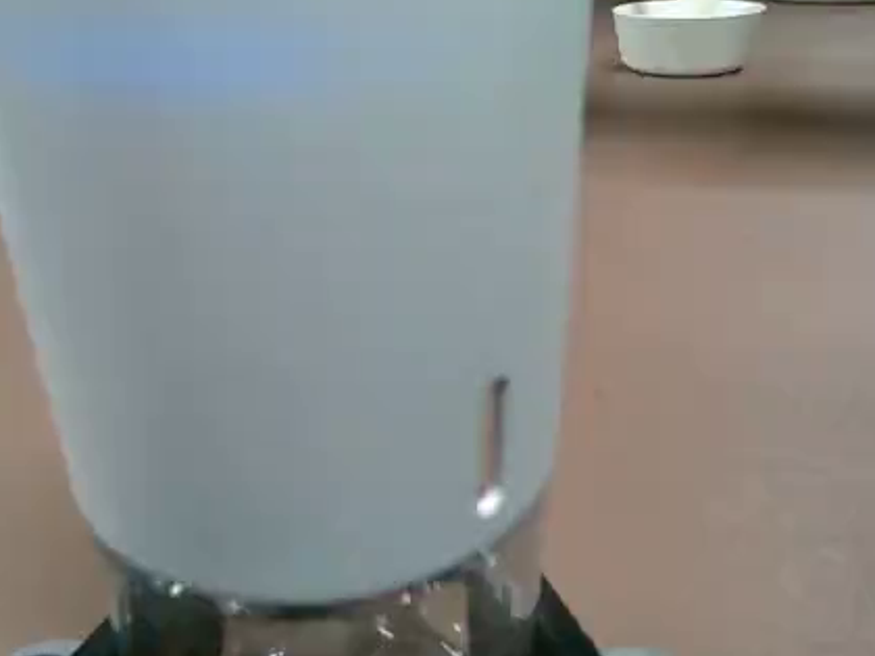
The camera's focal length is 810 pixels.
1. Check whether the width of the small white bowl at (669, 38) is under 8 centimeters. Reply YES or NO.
YES
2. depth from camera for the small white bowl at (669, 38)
The depth is 62.4 centimeters.
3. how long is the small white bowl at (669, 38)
I make the small white bowl at (669, 38) about 10.0 centimeters.
